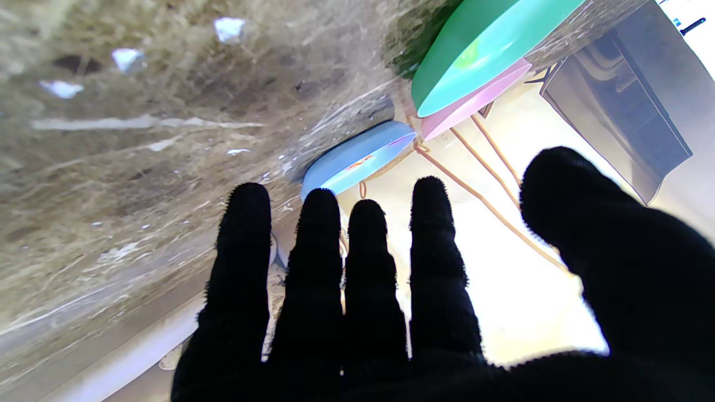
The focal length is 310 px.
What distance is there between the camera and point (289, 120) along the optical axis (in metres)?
0.173

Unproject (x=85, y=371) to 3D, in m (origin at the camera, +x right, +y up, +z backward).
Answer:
(-0.409, -0.261, -0.449)

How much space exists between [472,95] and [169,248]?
32.5cm

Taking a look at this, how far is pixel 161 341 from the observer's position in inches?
18.84

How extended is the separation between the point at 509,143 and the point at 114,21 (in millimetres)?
793

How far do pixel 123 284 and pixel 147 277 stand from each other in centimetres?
3.2

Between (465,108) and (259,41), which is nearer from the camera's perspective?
(259,41)

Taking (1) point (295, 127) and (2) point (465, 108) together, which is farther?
(2) point (465, 108)

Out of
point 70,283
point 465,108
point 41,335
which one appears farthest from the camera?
point 465,108

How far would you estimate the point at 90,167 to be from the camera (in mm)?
113

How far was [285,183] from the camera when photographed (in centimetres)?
29.1

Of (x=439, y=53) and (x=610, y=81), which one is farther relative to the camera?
(x=610, y=81)

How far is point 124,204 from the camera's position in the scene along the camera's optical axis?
0.153m

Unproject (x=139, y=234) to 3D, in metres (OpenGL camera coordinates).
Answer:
(-0.144, -0.024, -0.200)

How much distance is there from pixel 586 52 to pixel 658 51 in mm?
207

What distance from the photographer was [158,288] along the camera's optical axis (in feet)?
1.344

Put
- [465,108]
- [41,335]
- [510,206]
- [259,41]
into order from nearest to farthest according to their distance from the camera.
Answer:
[259,41] → [41,335] → [465,108] → [510,206]

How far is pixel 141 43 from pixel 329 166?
0.623 ft

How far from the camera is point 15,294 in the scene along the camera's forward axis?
0.173m

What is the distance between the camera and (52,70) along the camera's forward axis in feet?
0.239

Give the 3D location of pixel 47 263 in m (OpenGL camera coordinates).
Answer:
(-0.168, -0.036, -0.162)

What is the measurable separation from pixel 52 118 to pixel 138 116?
0.023 meters

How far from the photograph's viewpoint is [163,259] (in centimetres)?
29.0
